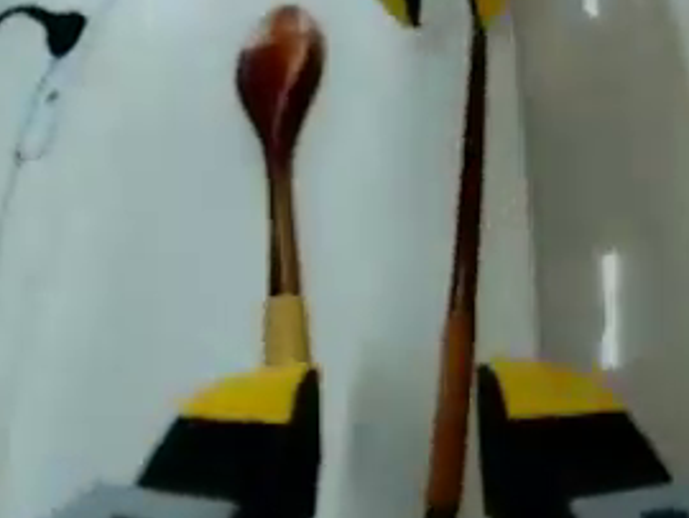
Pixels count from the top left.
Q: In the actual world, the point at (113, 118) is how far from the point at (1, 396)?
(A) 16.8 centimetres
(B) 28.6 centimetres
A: A
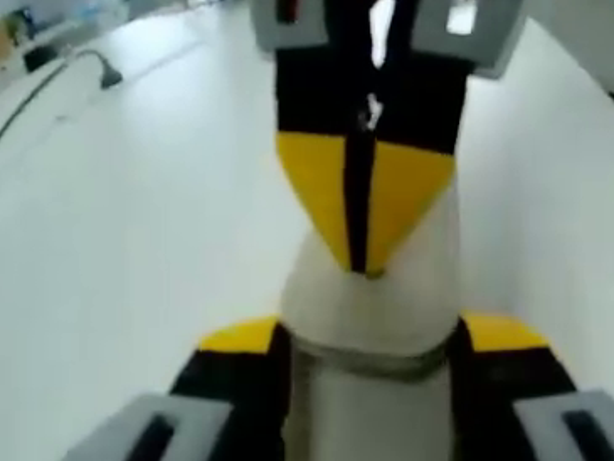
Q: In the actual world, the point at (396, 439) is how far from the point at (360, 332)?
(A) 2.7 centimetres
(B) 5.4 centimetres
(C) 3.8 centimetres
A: C
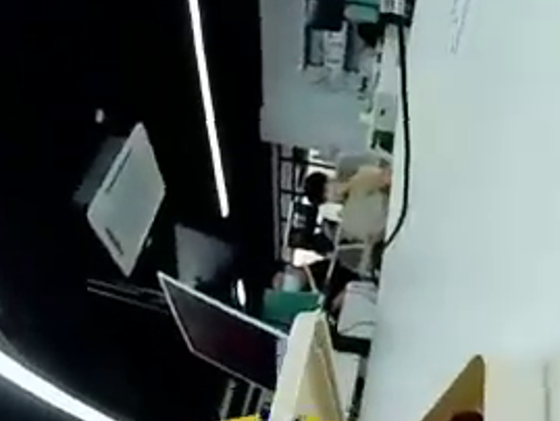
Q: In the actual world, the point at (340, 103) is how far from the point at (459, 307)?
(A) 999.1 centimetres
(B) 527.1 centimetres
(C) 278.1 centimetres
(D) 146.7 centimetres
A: B
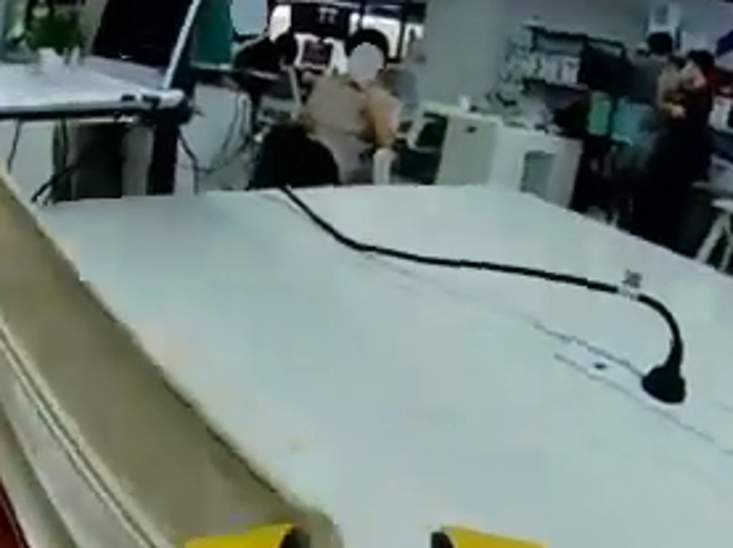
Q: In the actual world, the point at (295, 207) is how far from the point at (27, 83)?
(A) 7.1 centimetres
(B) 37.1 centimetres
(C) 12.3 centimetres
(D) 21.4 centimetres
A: B
